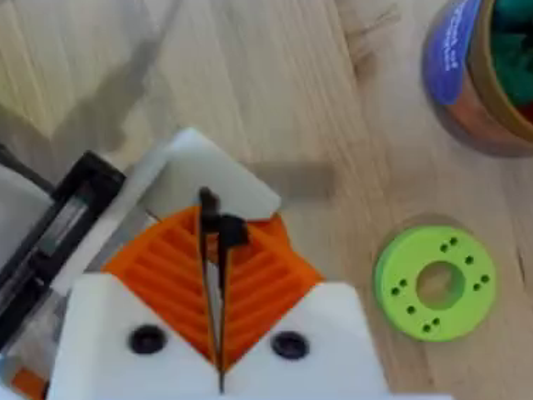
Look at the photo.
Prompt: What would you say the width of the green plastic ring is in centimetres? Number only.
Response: 9.1

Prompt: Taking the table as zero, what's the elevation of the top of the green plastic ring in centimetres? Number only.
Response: 2.0

